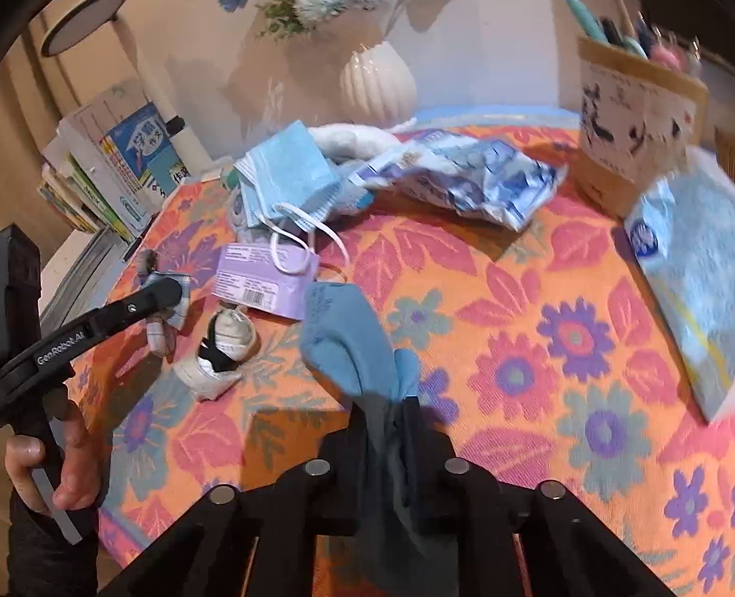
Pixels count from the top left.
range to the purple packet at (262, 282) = 18 centimetres.
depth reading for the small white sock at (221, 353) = 16 centimetres.
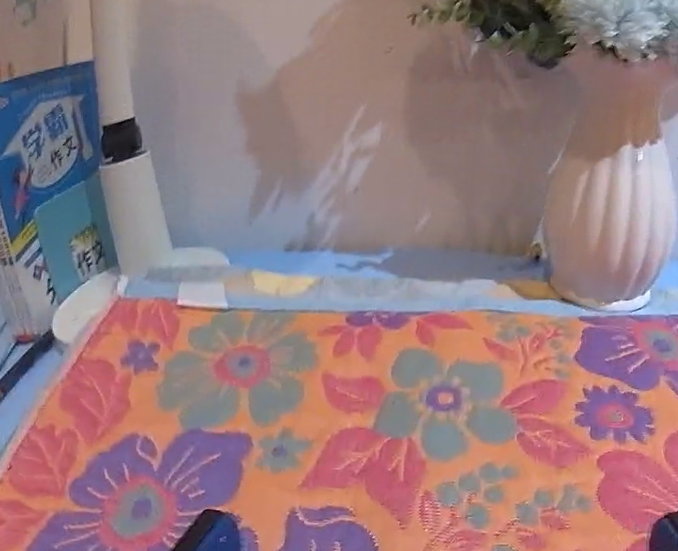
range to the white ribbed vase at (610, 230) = 26 centimetres.
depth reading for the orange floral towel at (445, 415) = 21 centimetres.
